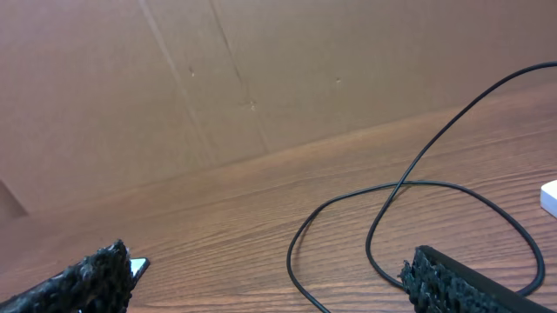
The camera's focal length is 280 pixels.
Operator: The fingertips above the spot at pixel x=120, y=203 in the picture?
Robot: no
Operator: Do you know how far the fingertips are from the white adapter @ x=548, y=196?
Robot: 33 cm
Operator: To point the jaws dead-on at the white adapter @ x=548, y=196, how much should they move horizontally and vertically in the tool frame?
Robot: 27 cm right; 8 cm down
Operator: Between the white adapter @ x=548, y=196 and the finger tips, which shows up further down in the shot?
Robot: the finger tips
